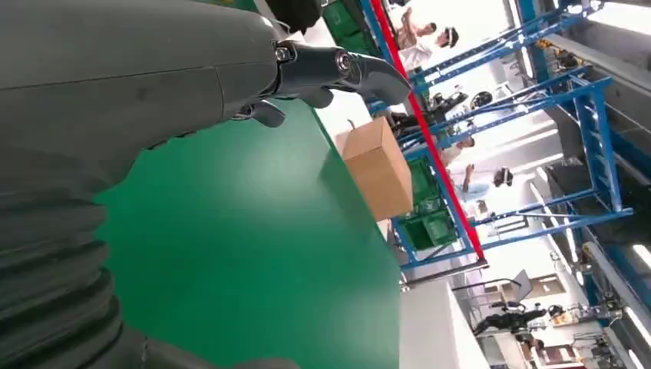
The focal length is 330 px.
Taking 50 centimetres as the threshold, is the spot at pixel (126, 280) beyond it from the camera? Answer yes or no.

no

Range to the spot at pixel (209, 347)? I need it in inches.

around 12.7 inches

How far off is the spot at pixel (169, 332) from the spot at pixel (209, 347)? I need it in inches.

around 1.9 inches

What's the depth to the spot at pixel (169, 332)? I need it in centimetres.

around 29.2 centimetres

